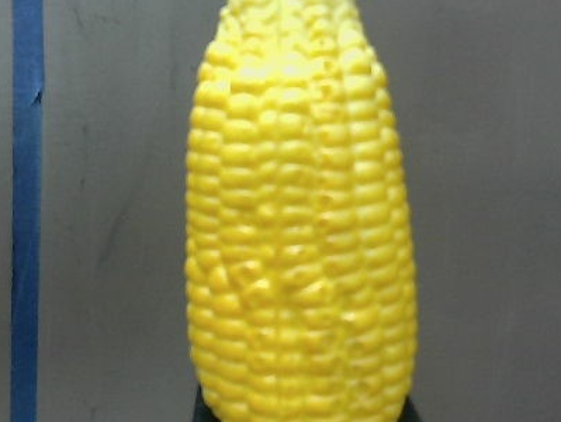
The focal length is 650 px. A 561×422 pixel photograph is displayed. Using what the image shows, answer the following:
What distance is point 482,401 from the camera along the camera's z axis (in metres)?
0.222

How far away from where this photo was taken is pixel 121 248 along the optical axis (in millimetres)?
219

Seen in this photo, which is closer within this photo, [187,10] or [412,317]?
[412,317]

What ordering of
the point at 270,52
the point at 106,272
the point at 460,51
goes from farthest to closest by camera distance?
the point at 106,272 → the point at 460,51 → the point at 270,52

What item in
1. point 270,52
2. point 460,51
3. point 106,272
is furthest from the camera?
point 106,272

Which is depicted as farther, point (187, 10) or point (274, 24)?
point (187, 10)

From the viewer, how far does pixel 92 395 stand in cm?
23.2

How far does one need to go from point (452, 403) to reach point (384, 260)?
117 millimetres

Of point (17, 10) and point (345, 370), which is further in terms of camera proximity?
point (17, 10)

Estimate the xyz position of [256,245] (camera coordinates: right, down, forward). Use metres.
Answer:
(-0.005, 0.006, 0.123)

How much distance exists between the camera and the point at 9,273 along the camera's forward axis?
8.82 inches

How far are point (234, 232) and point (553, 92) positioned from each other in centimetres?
12.6

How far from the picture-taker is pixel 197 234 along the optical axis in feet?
0.422

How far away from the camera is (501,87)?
20.0 cm

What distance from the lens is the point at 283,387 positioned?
126mm

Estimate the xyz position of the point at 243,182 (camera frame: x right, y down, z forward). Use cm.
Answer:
(-0.7, -0.5, 12.1)

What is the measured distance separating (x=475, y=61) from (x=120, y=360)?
15.4 cm

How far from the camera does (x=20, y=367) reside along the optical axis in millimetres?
231

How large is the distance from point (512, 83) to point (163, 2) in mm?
111

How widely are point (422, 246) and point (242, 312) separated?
10.2 cm

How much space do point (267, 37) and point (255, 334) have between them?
0.056 m

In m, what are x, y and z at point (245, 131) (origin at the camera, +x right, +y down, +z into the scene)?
(-0.007, -0.015, 0.120)

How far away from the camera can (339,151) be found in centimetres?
12.0
